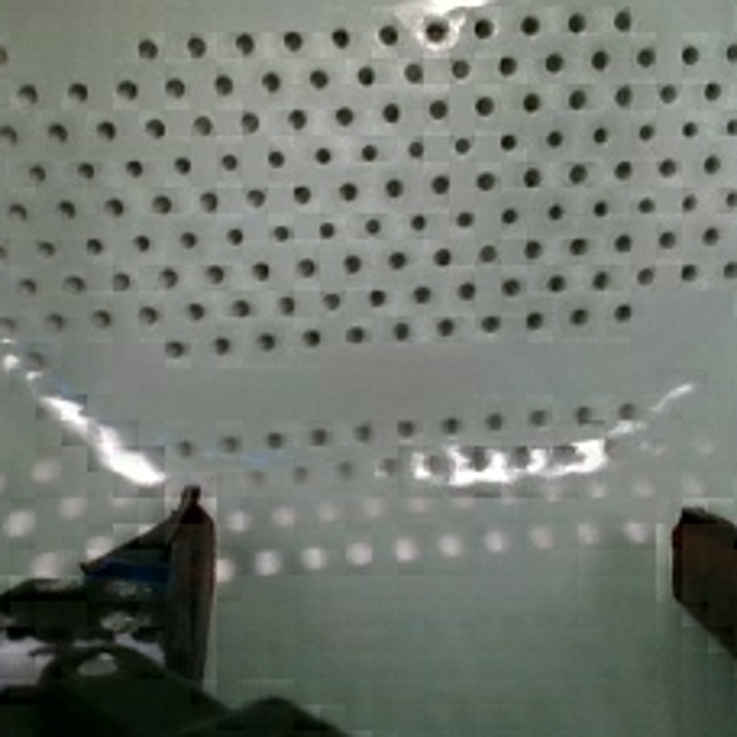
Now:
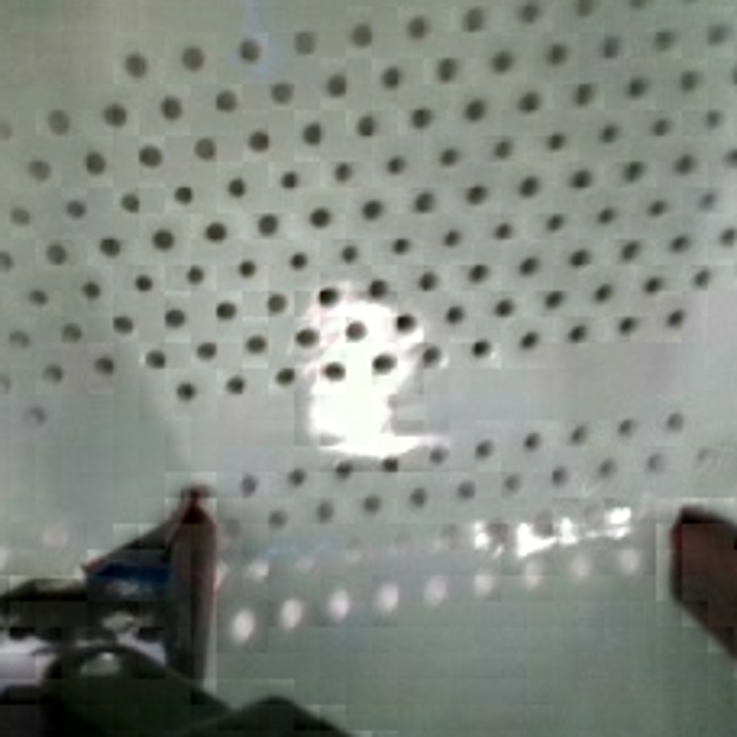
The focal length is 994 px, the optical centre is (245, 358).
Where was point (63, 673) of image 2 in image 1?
on the gripper
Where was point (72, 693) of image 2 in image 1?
on the gripper
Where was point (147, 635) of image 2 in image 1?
on the gripper
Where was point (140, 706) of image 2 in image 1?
on the gripper
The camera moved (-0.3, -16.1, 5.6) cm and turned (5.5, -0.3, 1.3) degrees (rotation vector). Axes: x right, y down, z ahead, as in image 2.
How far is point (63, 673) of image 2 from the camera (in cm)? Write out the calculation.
Match in image 1: it moves with the camera, so can't triangulate
Estimated depth ≈ 10.3 cm
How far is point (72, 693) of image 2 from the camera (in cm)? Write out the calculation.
Match in image 1: it moves with the camera, so can't triangulate
Estimated depth ≈ 9.9 cm
